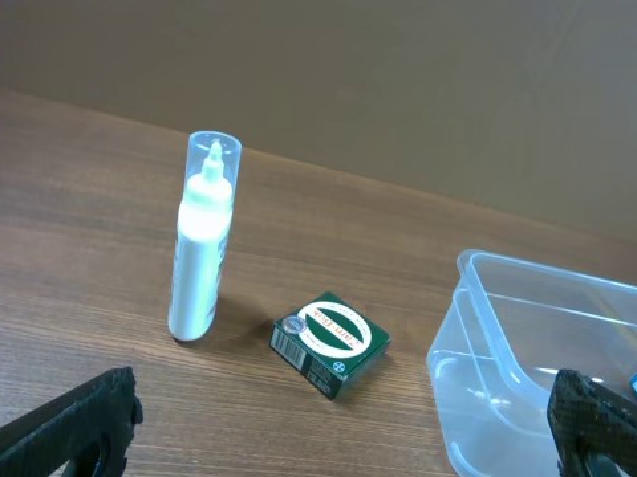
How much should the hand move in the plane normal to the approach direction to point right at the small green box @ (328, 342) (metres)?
left 0.012 metres, down 0.122 metres
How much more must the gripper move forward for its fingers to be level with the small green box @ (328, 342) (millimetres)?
165 millimetres
